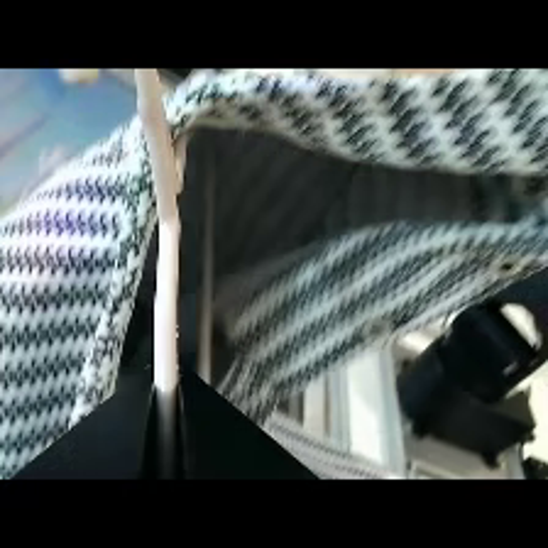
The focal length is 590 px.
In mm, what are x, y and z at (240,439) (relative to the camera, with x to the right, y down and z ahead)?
(-3, 30, 115)

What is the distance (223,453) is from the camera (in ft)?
0.36

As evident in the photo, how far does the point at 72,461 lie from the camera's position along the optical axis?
0.10 metres

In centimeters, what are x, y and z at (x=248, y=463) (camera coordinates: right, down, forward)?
(-0.1, 3.2, 10.5)

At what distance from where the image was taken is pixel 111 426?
0.390ft

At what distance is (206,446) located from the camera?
112 mm

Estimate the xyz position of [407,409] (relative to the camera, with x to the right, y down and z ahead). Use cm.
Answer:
(15.4, 12.8, 59.5)

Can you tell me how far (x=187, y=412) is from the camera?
128 millimetres

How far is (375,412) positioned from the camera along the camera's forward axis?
0.58 metres

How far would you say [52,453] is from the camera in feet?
0.35

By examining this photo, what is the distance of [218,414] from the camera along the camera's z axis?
0.13m

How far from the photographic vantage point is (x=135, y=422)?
12.2cm

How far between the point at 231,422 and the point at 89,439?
0.094 ft
